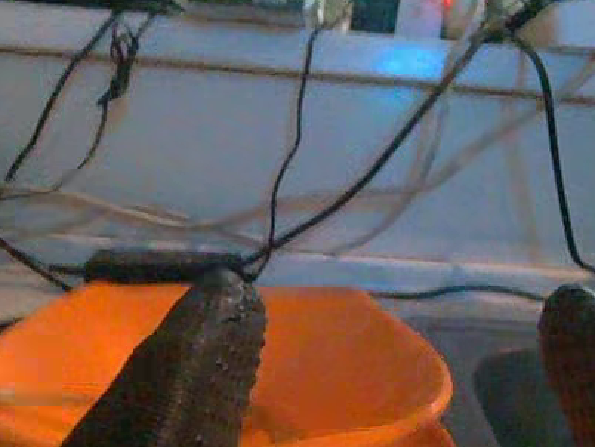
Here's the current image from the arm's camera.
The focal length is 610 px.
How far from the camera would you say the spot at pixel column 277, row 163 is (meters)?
0.561 meters
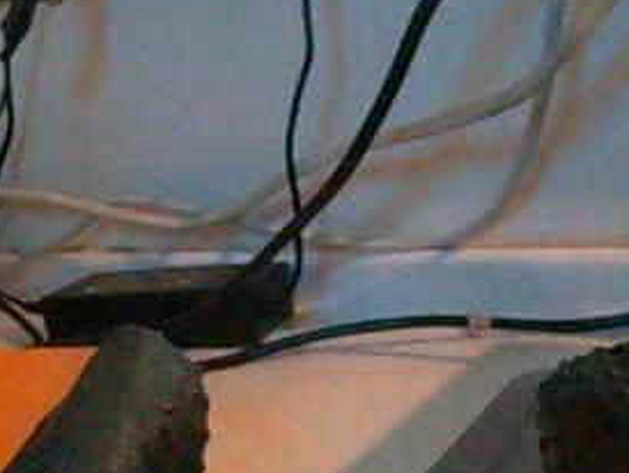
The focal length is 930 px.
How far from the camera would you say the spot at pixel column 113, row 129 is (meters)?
0.548 meters
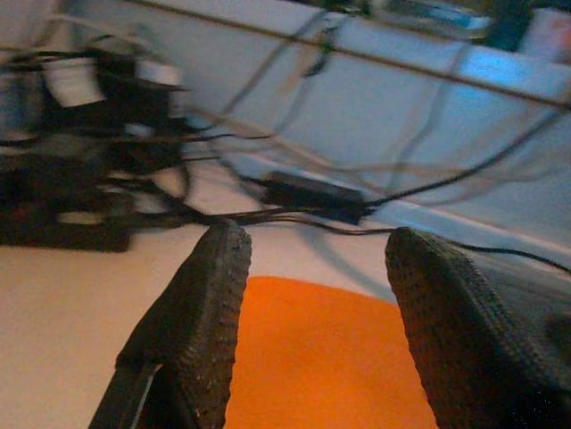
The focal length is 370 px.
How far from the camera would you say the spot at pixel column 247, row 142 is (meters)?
0.519 meters
